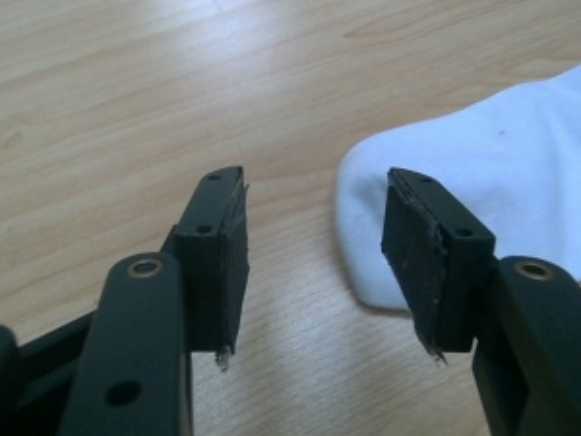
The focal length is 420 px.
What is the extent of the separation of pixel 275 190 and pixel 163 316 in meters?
0.099

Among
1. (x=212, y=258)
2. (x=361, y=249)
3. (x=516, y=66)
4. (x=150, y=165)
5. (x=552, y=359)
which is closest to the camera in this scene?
(x=552, y=359)

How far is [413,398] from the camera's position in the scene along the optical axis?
122mm

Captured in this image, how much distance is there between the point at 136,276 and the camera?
0.240 ft

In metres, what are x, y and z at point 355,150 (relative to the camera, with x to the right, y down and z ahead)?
(0.024, -0.026, 0.159)

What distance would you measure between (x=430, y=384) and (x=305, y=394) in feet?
0.122

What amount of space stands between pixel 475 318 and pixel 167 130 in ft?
0.456

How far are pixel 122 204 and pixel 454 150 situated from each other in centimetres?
12.4

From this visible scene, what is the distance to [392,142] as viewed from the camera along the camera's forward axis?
15.6cm

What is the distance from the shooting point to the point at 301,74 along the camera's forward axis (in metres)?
0.188

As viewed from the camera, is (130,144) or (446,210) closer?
(446,210)

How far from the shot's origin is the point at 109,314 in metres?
0.064

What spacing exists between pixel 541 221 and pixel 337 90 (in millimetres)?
95

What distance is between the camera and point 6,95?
18.7 cm

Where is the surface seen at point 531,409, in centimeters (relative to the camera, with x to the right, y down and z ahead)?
(3.4, 2.7, 5.9)

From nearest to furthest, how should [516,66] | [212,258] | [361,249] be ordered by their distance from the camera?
1. [212,258]
2. [361,249]
3. [516,66]

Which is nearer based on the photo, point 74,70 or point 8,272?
point 8,272

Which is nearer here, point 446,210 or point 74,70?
point 446,210

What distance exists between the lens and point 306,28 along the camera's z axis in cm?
20.4

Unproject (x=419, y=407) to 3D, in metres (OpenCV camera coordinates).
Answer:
(0.037, 0.055, 0.121)

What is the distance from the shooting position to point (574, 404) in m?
0.049

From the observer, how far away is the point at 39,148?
171mm

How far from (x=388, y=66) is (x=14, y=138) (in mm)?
164
